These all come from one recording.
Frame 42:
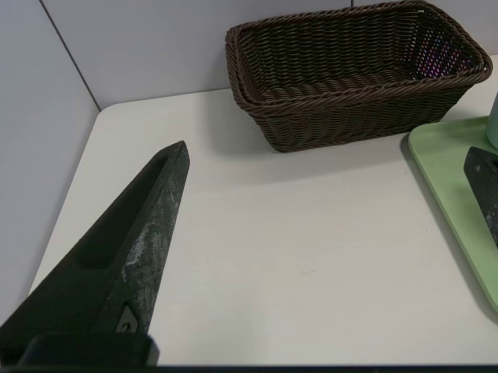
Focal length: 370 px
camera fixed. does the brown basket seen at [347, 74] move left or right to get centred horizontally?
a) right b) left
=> b
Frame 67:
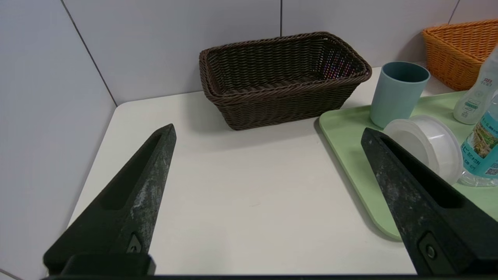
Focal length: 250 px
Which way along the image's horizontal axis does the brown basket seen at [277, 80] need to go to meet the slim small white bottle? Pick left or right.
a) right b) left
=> a
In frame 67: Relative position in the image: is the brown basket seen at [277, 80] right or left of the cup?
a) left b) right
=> a
